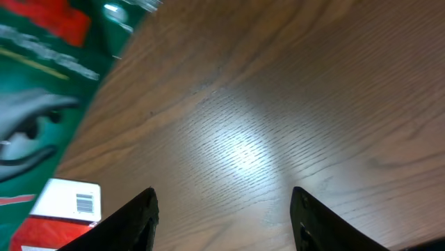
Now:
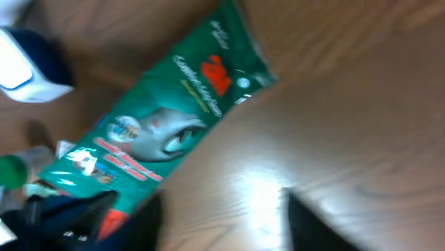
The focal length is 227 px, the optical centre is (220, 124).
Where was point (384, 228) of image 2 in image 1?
[396, 195]
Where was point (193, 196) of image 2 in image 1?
[176, 201]
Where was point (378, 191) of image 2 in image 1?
[393, 160]
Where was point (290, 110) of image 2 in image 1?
[289, 81]
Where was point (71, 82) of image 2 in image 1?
out of view
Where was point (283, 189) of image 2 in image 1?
[285, 176]
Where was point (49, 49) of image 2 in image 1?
out of view
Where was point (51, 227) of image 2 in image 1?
out of view
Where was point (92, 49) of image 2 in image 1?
out of view
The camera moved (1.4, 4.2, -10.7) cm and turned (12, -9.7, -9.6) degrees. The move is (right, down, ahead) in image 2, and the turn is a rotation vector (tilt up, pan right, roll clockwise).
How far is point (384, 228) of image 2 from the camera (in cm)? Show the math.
In image 1: (396, 195)
Lens distortion: small
With the camera's turn undone = (396, 195) rotated by (-12, 9.7, 9.6) degrees = (472, 314)
Parallax in x = 472 − 384 = 88 px
Pixels from centre = 472 − 220 = 252 px
Depth = (focal length × move right − pixels from centre × move ahead) / parallax = (227 × 1.4 − 252 × (-10.7)) / 88 = (317.8 − (-2696.4)) / 88 = 3014.2 / 88 = 34.3 cm
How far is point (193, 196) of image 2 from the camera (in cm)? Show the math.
In image 1: (176, 201)
Lens distortion: small
With the camera's turn undone = (176, 201) rotated by (-12, 9.7, 9.6) degrees = (195, 250)
Parallax in y = 250 − 196 = 54 px
Pixels from centre = 250 − 124 = 126 px
Depth = (focal length × move down − pixels from centre × move ahead) / parallax = (227 × 4.2 − 126 × (-10.7)) / 54 = (953.4 − (-1348.2)) / 54 = 2301.6 / 54 = 42.6 cm
